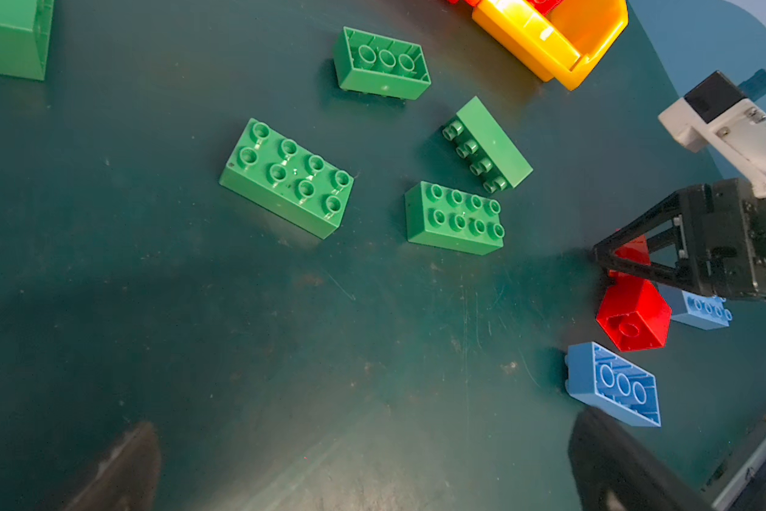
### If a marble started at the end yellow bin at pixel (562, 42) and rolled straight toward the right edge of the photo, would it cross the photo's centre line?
No.

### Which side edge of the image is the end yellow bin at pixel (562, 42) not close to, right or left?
Left.

